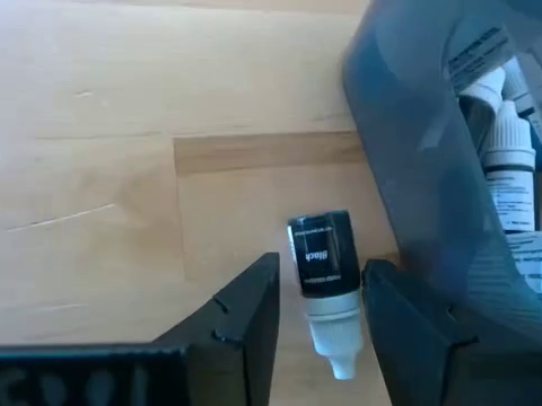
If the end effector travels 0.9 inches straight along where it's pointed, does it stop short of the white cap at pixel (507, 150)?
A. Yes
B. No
B

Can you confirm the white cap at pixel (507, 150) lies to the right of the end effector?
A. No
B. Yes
B

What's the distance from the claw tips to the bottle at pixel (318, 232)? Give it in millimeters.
14 millimeters

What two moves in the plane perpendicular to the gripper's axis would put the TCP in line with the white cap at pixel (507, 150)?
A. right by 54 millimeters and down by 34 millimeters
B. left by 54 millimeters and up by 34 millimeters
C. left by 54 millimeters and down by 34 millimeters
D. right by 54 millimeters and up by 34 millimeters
D

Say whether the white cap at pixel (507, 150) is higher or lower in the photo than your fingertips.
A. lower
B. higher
B

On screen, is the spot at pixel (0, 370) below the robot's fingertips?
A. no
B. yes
B

